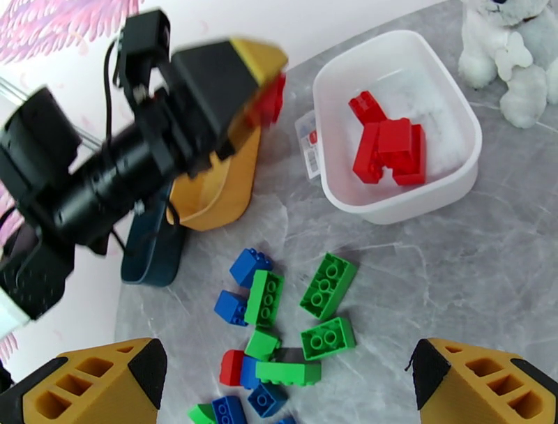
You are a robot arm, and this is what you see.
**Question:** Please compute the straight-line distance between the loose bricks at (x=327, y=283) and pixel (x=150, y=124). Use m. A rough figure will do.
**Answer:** 0.23

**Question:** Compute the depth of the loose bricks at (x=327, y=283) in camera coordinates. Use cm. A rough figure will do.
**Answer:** 30

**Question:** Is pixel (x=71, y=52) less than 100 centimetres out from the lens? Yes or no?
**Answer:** Yes

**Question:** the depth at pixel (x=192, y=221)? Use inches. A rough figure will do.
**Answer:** 17

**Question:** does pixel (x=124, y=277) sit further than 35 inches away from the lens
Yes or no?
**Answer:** No

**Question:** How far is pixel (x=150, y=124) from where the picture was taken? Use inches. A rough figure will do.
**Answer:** 6

